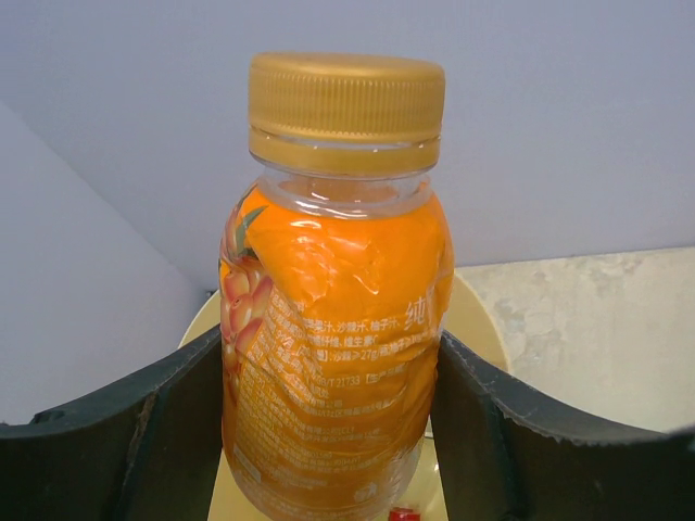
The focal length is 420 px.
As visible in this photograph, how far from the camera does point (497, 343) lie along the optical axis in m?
0.267

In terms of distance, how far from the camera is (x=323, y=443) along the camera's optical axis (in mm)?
97

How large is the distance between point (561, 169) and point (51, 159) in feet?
1.617

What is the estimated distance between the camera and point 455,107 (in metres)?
0.356

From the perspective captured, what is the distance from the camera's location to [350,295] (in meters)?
0.086

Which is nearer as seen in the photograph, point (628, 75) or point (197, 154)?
point (628, 75)

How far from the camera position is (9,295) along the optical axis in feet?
1.123

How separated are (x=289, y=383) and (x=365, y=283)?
2.8 centimetres

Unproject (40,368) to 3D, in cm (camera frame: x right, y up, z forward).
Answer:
(-27.3, -9.1, 36.4)

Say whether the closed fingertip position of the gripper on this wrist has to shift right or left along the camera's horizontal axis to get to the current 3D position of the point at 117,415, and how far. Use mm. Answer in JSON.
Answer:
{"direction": "left", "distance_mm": 32}

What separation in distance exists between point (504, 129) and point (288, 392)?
1.155ft

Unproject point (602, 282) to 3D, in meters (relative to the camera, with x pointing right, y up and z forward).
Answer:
(0.310, -0.024, 0.525)

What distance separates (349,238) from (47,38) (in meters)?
0.350

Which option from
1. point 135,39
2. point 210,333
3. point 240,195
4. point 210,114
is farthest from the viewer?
point 240,195

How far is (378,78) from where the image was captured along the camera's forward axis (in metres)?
0.078

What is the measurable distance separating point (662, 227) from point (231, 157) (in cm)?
49.6

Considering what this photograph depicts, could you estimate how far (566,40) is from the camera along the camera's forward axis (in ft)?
1.003

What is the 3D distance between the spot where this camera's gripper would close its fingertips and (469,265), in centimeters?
45.4

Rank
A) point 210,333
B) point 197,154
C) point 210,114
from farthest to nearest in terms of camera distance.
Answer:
point 197,154 → point 210,114 → point 210,333

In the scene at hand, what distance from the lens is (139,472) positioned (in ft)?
0.253

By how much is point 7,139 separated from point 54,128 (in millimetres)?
37

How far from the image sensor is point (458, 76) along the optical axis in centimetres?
33.1

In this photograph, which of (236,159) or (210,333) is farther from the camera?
(236,159)

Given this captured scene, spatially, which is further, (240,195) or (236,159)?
(240,195)

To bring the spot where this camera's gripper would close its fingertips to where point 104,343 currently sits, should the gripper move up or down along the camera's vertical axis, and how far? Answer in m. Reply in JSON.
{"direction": "down", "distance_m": 0.059}

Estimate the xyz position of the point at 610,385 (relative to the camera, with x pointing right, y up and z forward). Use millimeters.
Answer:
(285, -135, 465)

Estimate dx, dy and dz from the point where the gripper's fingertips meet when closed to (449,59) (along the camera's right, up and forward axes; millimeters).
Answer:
(80, 180, 170)
